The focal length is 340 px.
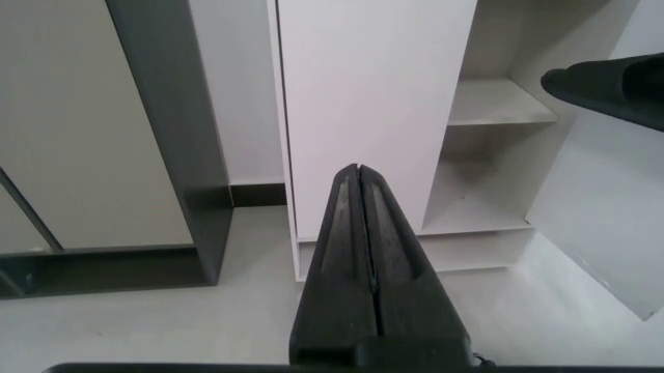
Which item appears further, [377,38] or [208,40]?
[208,40]

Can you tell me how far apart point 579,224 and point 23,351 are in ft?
2.324

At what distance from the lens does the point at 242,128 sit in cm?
54.7

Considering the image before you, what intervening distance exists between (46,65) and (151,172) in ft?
0.415

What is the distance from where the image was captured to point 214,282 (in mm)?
495

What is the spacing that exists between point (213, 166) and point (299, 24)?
0.299m

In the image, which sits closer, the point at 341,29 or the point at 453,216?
the point at 341,29

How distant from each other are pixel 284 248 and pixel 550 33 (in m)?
0.483

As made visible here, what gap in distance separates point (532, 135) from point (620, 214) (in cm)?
14.4

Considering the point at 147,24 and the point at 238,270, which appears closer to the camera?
the point at 147,24

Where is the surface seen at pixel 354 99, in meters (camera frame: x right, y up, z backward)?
(0.023, 0.088, -0.329)

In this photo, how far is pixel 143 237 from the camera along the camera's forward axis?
420 millimetres

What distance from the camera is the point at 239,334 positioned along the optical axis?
444 mm

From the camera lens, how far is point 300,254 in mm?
484

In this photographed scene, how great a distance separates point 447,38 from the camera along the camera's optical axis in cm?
30.2

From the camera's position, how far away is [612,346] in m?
0.449

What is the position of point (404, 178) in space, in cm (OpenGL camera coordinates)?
(8.6, 1.4, -39.7)

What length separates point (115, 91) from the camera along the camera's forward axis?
1.006ft

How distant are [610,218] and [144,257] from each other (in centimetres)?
60.3

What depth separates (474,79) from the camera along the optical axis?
50.6 centimetres

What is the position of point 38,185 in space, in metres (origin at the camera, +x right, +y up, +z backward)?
(-0.314, 0.005, -0.360)
